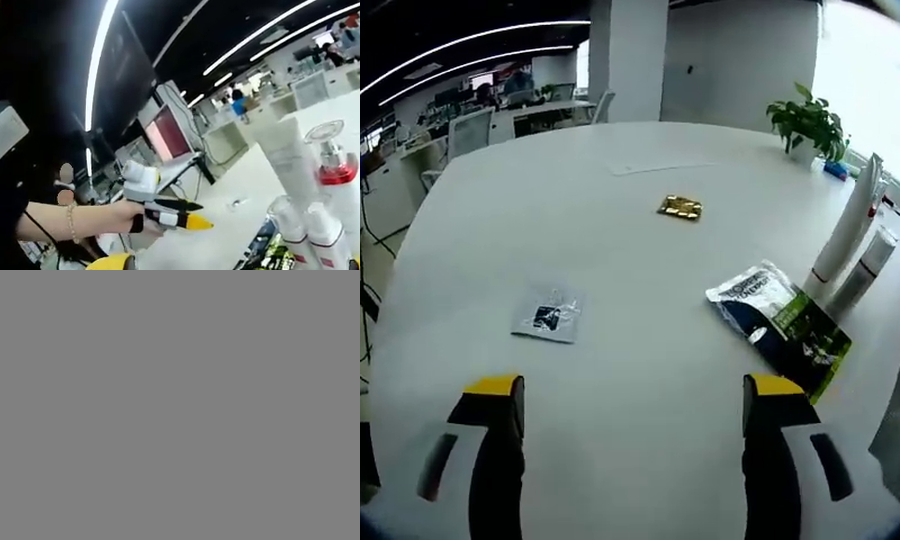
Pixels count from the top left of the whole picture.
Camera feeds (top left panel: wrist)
Q: In this picture, how far from the camera is the spot at pixel x=336, y=208 (centimetres)?
A: About 12.9 cm
Q: In this picture, how far from the camera is the red collar located at x=339, y=172 (centimetres)?
A: About 12.6 cm
Q: In this picture, how far from the camera is the sachet located at x=265, y=260 (centimetres)?
A: About 23.1 cm
Q: In this picture, how far from the camera is the spot at pixel x=280, y=106 (centimetres)?
A: About 240.5 cm
